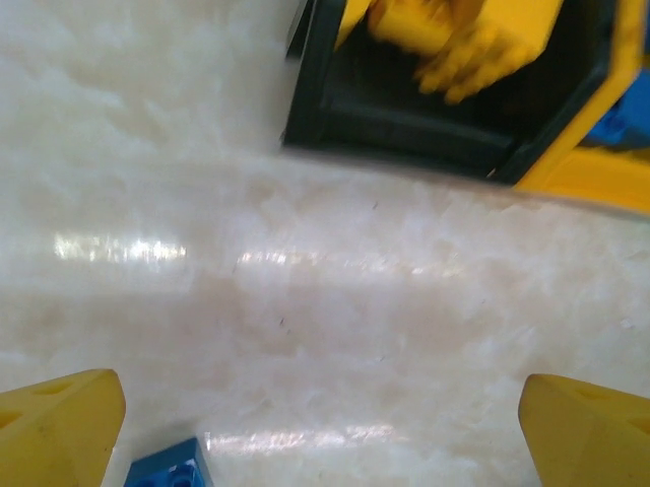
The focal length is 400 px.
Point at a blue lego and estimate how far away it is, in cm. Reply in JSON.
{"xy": [177, 466], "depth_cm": 17.5}
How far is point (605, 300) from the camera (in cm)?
26.0
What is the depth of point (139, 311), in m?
0.188
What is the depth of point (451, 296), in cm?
23.1
